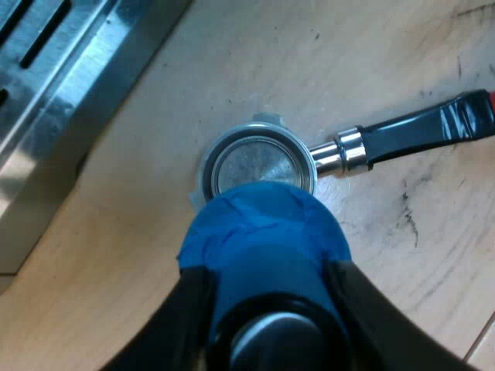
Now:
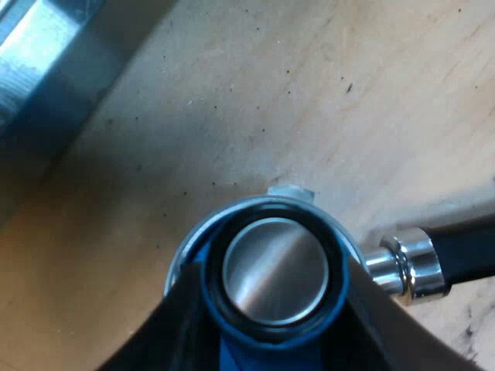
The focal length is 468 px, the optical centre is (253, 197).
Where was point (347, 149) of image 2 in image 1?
[317, 76]
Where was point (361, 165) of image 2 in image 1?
[326, 87]
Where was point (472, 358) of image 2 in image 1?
[408, 214]
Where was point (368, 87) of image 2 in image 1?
[329, 35]
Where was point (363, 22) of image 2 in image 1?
out of view
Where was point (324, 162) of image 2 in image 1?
[301, 85]
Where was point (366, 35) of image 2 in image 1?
[326, 1]
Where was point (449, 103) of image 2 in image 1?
[387, 43]
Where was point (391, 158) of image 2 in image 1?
[347, 81]
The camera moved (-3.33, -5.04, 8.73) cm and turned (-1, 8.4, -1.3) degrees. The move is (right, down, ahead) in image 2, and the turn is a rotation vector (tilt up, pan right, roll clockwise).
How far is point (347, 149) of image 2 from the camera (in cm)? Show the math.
Same point in image 1: (317, 76)
Lens distortion: small
With the camera's turn undone = (317, 76) rotated by (1, -8.4, 1.3) degrees = (251, 69)
Disparity in x = 251 − 347 = -96 px
Pixels from centre = 251 − 253 = -2 px
Depth = (focal length × move right − pixels from centre × move ahead) ÷ disparity = (468 × (-3.33) − (-2) × 8.73) ÷ (-96) = (-1558.44 − (-17.46)) ÷ (-96) = -1540.98 ÷ (-96) = 16.1 cm
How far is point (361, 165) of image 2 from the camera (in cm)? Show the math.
Same point in image 1: (326, 87)
Lens distortion: small
With the camera's turn undone = (326, 87) rotated by (1, -8.4, 1.3) degrees = (260, 81)
Disparity in x = 260 − 361 = -101 px
Pixels from centre = 260 − 253 = 7 px
Depth = (focal length × move right − pixels from centre × move ahead) ÷ disparity = (468 × (-3.33) − 7 × 8.73) ÷ (-101) = (-1558.44 − 61.11) ÷ (-101) = -1619.55 ÷ (-101) = 16.0 cm
